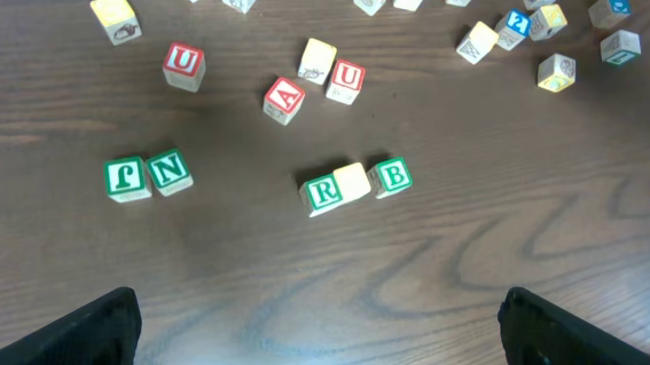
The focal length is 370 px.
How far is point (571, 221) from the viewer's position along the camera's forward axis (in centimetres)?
43.3

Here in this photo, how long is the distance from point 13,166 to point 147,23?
18.4 cm

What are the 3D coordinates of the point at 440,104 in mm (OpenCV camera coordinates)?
(133, -90, 431)

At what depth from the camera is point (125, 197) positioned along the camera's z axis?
12.36 inches

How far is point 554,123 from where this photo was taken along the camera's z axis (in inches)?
18.22

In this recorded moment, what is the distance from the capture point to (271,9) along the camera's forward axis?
1.346 ft

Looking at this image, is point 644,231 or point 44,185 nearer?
point 44,185

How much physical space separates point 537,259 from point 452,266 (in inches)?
4.11

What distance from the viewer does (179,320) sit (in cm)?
31.7

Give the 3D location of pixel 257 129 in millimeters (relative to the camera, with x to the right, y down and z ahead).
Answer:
(-68, -53, 374)

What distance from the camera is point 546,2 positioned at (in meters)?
0.484

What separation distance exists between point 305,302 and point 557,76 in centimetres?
39.3

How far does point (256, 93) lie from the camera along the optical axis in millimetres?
383

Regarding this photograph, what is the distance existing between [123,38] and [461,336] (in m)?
0.445

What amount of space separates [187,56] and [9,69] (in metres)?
0.164

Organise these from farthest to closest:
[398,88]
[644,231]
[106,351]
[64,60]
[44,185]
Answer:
[644,231] > [398,88] > [64,60] > [44,185] > [106,351]

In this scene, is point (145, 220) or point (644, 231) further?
point (644, 231)

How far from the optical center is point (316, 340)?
33.8cm

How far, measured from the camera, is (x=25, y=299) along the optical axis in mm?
295

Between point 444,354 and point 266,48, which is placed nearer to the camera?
point 444,354

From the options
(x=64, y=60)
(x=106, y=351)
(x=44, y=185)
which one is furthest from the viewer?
(x=64, y=60)

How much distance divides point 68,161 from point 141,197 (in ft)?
0.245

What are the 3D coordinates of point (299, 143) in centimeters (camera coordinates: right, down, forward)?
(-2.6, -4.0, 38.0)
